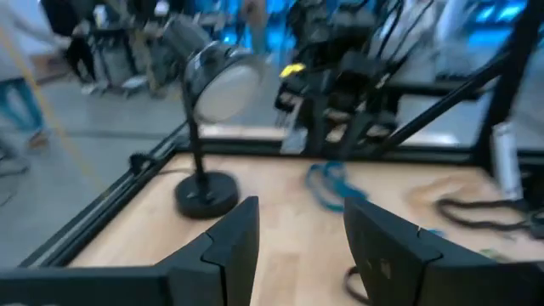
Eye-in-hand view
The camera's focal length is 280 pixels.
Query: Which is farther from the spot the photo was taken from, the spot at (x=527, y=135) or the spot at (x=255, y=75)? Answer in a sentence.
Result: Between the spot at (x=255, y=75) and the spot at (x=527, y=135), the one that lies farther from the camera is the spot at (x=527, y=135).
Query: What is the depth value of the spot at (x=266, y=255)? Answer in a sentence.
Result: The estimated depth of the spot at (x=266, y=255) from the camera is 0.42 metres.
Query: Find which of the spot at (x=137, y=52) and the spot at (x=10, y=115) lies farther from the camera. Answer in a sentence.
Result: Out of the spot at (x=137, y=52) and the spot at (x=10, y=115), the one further from the camera is the spot at (x=137, y=52).
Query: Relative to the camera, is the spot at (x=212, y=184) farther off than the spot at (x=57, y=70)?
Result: no
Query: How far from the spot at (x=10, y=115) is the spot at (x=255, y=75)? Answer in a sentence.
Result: The spot at (x=255, y=75) and the spot at (x=10, y=115) are 3.82 metres apart.
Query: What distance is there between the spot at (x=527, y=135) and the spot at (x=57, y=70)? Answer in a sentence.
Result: The distance from the spot at (x=527, y=135) to the spot at (x=57, y=70) is 6.31 metres.
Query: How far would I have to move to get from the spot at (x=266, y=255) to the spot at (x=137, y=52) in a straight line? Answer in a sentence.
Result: The direct distance between the spot at (x=266, y=255) and the spot at (x=137, y=52) works out to 4.64 metres.
